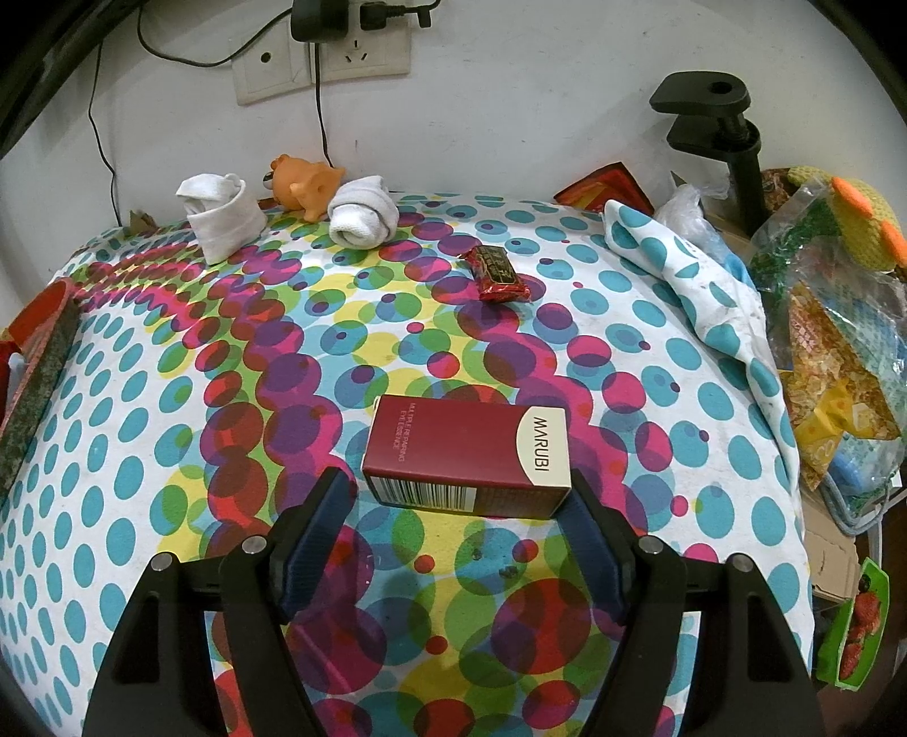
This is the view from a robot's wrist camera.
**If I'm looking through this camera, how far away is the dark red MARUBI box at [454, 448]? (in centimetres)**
10 cm

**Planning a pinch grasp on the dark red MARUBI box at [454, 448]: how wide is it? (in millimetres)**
37 mm

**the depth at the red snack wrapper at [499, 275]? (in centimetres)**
17 cm

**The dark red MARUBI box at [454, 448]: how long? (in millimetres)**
61 mm

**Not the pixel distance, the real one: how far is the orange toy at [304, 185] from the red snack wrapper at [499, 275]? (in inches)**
7 in

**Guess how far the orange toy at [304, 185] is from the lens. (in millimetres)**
221 mm

